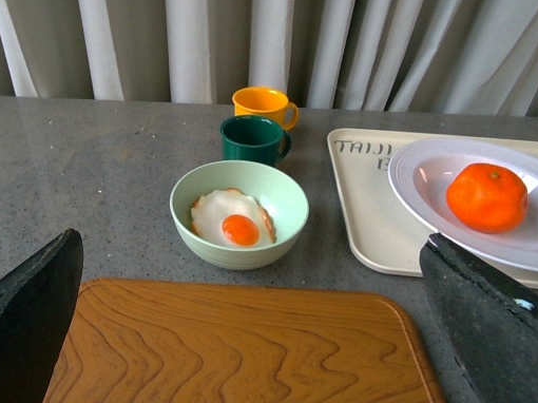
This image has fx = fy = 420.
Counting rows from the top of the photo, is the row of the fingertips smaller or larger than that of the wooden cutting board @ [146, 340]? smaller
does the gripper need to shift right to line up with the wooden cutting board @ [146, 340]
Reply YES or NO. NO
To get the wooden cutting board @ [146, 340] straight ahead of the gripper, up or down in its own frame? down
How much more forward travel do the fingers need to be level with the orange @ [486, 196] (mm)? ~258 mm
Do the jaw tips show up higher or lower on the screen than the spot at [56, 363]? higher
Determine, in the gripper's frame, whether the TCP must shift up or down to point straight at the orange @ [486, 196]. down
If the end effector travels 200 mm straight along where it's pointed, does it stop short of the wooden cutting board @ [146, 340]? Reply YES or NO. NO
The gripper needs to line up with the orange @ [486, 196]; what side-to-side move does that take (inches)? right by 10.4 in
